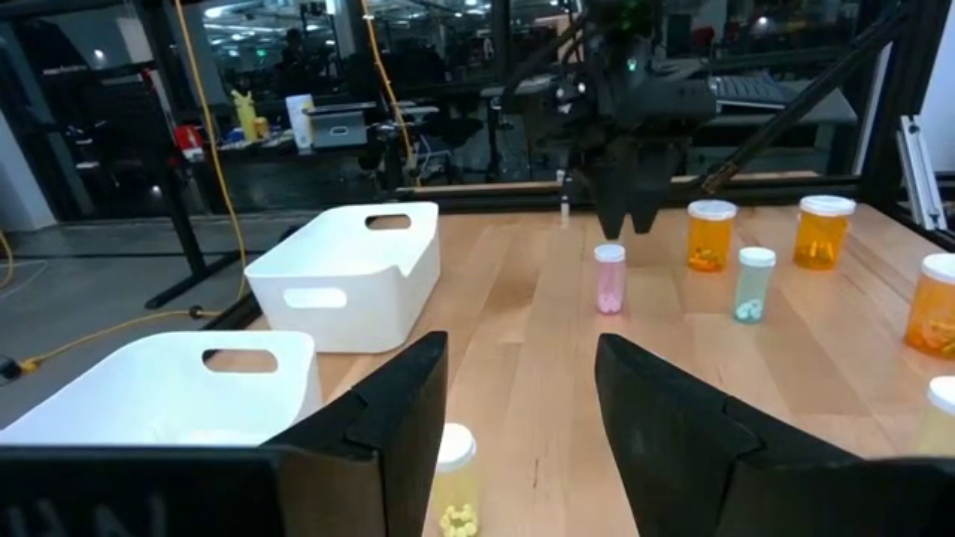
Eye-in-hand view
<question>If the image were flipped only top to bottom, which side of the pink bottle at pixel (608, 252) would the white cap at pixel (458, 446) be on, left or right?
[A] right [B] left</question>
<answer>B</answer>
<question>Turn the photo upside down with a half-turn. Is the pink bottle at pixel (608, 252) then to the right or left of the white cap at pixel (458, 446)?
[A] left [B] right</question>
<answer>A</answer>
